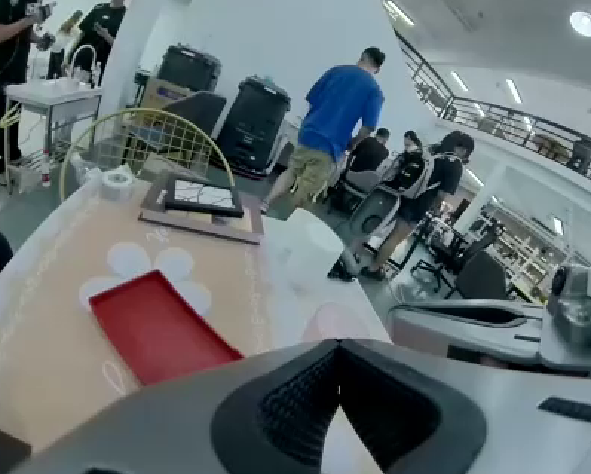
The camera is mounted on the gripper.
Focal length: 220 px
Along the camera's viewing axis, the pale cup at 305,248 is 39.3 centimeters out.
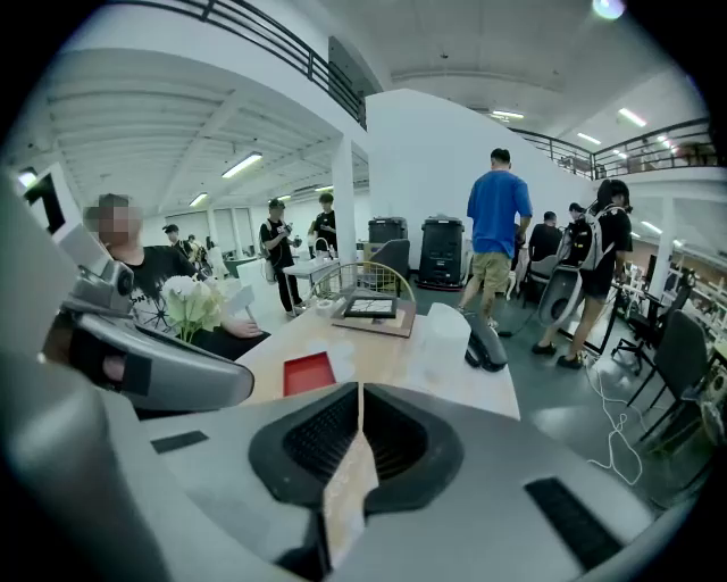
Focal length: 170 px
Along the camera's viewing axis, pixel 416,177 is 241.3 centimeters out.
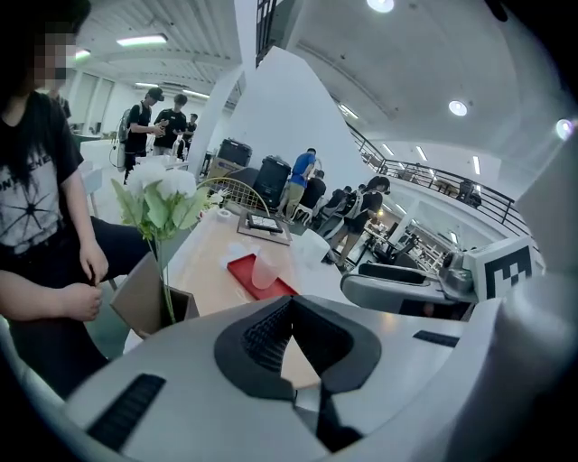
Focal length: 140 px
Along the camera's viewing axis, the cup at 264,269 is 31.4 centimeters out.
